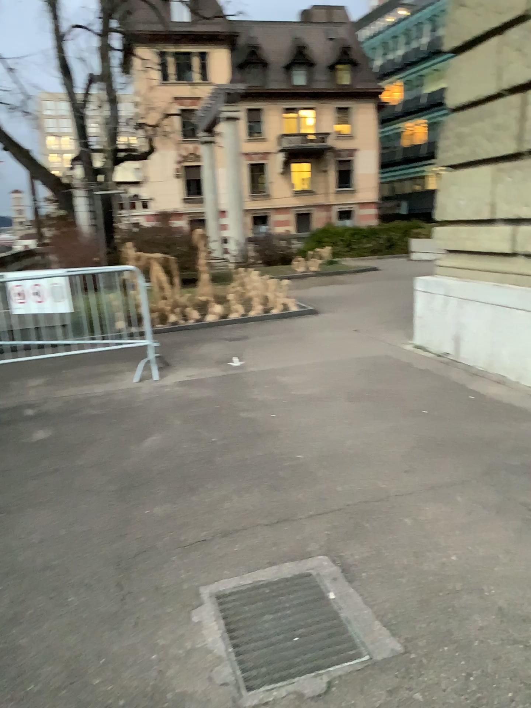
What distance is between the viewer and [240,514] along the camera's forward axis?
2971 mm

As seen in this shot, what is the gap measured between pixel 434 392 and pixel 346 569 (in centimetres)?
244

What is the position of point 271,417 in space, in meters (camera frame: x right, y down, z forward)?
(0.05, 0.53, 4.39)

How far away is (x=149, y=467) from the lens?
144 inches

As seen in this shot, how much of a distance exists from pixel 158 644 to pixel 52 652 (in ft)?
1.24

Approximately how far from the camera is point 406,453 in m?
3.52

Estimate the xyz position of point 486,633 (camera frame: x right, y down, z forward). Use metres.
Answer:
(0.76, 0.98, 2.00)

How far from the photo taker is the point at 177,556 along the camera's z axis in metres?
2.64

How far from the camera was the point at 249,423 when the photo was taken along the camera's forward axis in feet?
14.2

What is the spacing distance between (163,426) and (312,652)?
262 cm

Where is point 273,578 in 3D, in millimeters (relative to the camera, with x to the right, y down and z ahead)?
(39, 955, 2418)

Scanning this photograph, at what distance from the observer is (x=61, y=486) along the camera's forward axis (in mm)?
3492

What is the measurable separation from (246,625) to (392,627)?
0.53 meters

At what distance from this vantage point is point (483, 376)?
4.88 metres

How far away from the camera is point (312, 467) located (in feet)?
11.4

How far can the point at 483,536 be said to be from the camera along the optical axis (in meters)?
2.57

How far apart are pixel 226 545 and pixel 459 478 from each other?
130 cm

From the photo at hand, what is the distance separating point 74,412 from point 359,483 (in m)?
2.72
